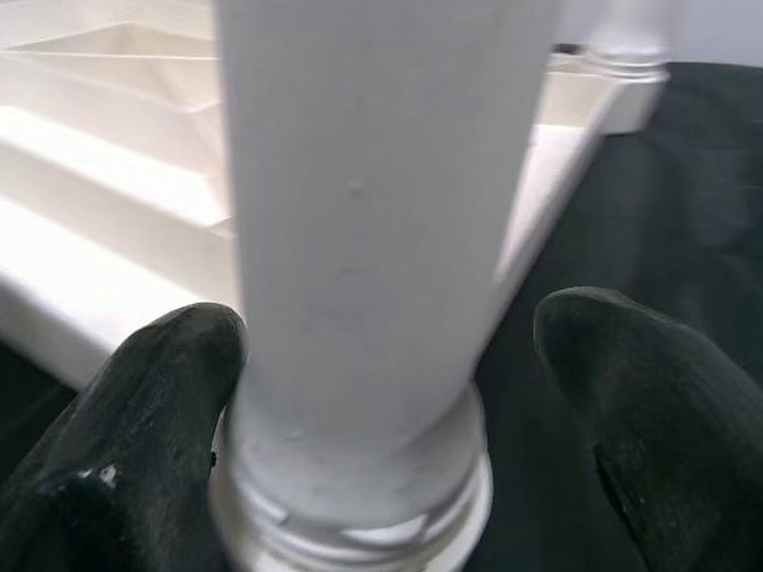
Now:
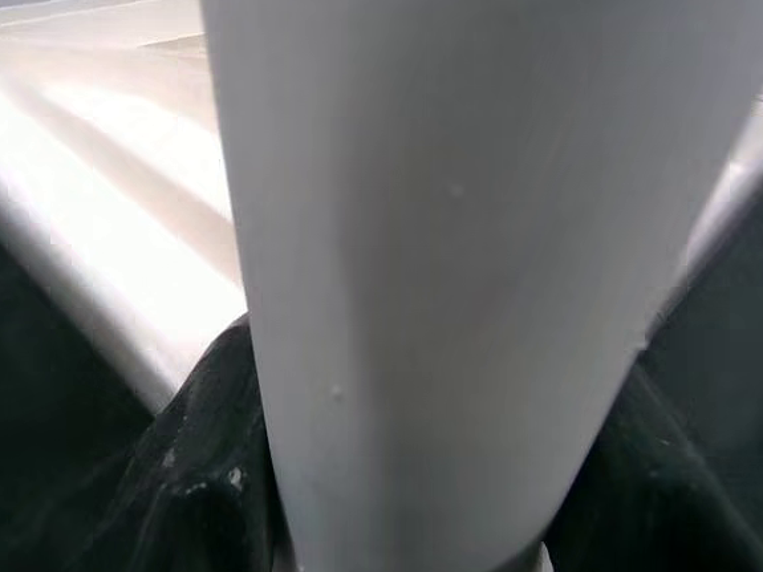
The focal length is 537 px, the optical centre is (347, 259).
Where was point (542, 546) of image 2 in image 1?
on the gripper
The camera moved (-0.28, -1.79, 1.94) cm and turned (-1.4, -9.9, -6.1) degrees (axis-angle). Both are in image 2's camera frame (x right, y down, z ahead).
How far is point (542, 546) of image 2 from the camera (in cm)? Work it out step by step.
In image 1: it moves with the camera, so can't triangulate
Estimated depth ~ 6.3 cm
